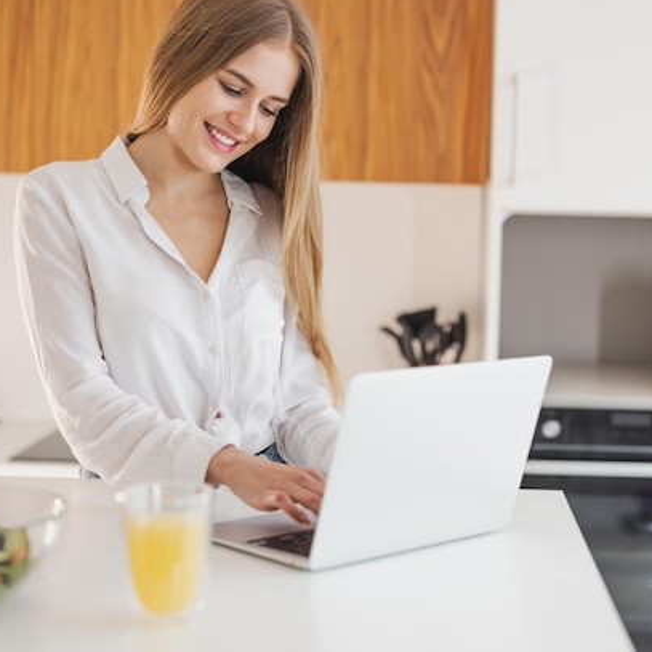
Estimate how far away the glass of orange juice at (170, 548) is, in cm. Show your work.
Endpoints: (164, 482), (164, 614)
Actual size ≈ 11.2 cm
Size in the image = 614 - 482 = 132 px
Focal length ≈ 1280 px
Depth = focal length * actual size / size in the image = 1280 * 11.2 / 132 = 108.6 cm
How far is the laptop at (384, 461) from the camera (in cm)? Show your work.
Endpoints: (214, 525), (529, 455)
Actual size ≈ 32.6 cm
Size in the image = sqrt((529 - 214)^2 + (525 - 455)^2) = 323 px
Depth = focal length * actual size / size in the image = 1280 * 32.6 / 323 = 129.2 cm
